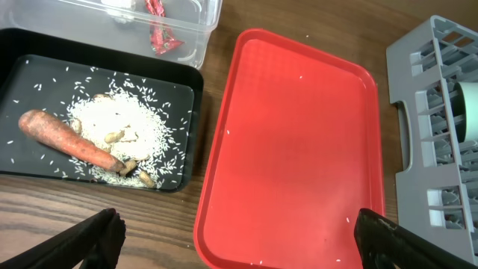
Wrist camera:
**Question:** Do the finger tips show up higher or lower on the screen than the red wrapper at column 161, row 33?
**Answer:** Lower.

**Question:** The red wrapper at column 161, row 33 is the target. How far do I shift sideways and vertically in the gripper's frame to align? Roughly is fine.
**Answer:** Left by 11 cm, up by 5 cm.

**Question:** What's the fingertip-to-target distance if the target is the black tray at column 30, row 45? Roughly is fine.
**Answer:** 40 cm.

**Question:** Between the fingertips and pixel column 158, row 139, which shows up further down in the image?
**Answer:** The fingertips.

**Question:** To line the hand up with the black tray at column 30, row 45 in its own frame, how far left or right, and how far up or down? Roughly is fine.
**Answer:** Left by 28 cm, up by 4 cm.

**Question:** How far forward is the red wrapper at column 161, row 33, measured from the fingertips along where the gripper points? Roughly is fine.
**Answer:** 29 cm.

